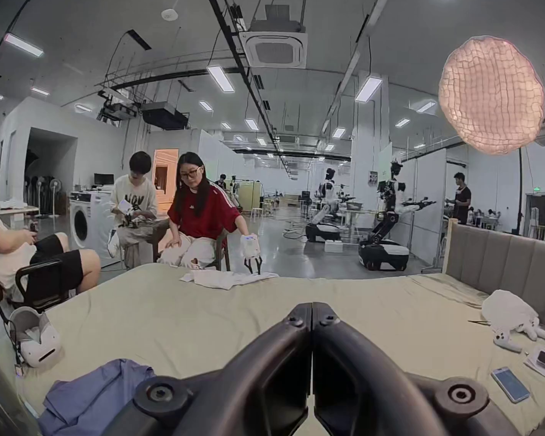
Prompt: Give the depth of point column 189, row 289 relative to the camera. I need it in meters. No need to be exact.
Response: Approximately 0.96 m.

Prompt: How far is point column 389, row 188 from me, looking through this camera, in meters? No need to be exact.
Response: Approximately 2.64 m.

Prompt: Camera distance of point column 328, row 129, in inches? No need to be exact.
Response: Approximately 296 in.

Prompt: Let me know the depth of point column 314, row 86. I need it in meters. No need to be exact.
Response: Approximately 6.29 m.

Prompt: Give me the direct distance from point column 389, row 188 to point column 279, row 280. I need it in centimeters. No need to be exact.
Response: Approximately 226 cm.

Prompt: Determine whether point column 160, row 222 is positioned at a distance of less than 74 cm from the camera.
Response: Nope.

